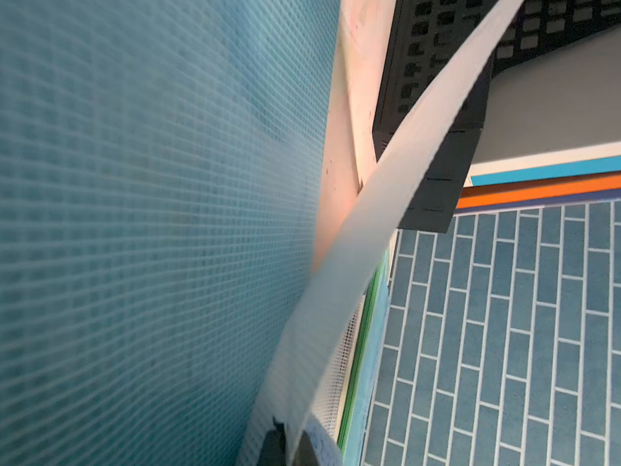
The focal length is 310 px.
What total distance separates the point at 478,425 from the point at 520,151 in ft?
1.841

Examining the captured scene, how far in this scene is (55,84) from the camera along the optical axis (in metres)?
0.048

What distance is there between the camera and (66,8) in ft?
0.158

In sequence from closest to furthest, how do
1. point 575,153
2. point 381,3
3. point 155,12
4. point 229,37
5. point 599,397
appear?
1. point 155,12
2. point 229,37
3. point 381,3
4. point 575,153
5. point 599,397

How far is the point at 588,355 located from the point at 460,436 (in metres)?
0.282

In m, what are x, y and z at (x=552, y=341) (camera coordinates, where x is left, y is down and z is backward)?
(-0.482, 0.207, -0.648)

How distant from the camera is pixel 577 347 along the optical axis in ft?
2.078

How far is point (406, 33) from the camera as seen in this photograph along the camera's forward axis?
31.3cm

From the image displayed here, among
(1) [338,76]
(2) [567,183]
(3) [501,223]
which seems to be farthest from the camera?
(3) [501,223]

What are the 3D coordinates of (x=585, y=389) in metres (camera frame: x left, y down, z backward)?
(-0.517, 0.278, -0.609)

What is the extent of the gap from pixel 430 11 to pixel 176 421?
0.370m

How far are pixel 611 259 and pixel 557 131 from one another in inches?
20.63

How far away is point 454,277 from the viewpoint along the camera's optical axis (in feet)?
2.422

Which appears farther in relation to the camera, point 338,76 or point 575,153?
point 575,153

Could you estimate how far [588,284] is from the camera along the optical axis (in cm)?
66.2

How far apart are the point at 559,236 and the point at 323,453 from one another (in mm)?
771

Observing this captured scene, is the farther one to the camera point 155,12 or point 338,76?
point 338,76

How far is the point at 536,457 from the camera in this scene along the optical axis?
1.962 feet

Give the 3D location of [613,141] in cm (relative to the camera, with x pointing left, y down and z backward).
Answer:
(-25.6, -7.1, -29.3)

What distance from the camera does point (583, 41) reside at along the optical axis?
1.113ft

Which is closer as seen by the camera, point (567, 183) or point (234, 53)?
point (234, 53)

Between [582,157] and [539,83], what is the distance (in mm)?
84

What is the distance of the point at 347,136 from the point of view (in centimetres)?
22.0
